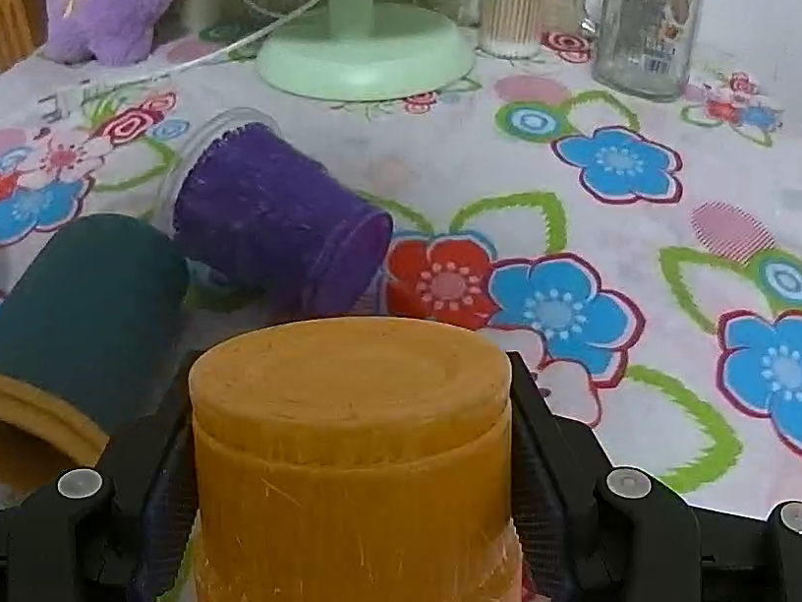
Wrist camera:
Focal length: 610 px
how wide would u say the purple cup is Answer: 6.0 centimetres
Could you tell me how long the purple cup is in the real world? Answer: 9.1 centimetres
